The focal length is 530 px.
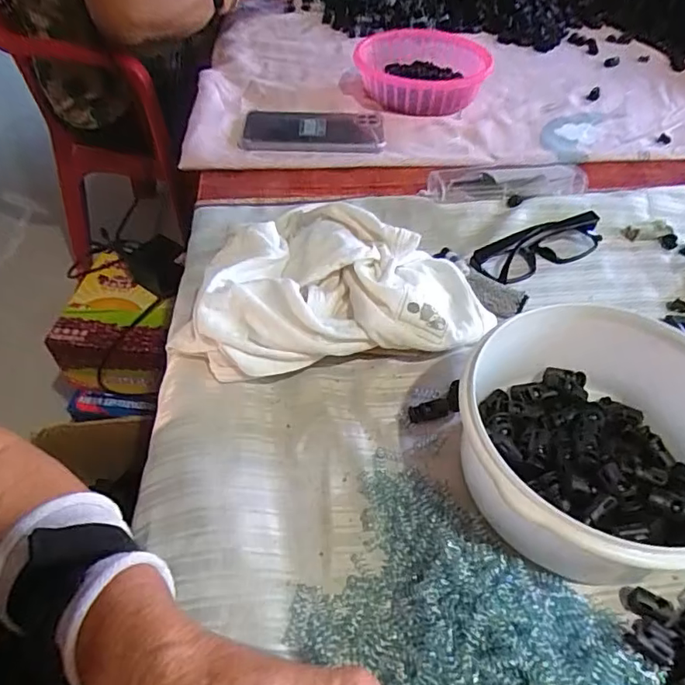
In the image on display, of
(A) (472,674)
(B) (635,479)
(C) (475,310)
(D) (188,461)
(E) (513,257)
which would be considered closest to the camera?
(A) (472,674)

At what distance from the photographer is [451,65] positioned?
2.734 feet

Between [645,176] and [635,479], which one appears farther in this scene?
[645,176]

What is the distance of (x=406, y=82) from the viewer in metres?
0.670

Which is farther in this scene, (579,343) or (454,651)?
(579,343)

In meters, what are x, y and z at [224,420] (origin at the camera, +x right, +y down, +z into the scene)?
(-0.078, 0.052, 0.349)

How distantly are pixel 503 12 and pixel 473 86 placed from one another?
41.5cm

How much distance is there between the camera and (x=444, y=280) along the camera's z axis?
42.8cm

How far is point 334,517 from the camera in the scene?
31.8 cm

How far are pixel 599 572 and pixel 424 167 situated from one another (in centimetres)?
46.6

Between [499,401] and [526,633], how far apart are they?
0.478ft

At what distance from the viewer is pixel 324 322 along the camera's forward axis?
370mm

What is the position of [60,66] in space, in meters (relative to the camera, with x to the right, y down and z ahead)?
(-0.414, -0.405, 0.791)

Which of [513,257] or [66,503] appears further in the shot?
[513,257]

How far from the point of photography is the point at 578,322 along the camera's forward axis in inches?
13.15

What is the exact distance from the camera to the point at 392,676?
0.253 m

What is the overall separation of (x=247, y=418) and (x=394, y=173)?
370mm

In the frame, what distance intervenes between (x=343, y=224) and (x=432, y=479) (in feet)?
0.700

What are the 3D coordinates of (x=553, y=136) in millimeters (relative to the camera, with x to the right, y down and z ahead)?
(270, -263, 681)

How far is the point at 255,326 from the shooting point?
1.185ft

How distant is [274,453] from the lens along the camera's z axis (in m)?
0.346

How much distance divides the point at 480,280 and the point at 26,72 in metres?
0.717

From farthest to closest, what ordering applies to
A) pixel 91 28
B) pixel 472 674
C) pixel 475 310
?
1. pixel 91 28
2. pixel 475 310
3. pixel 472 674
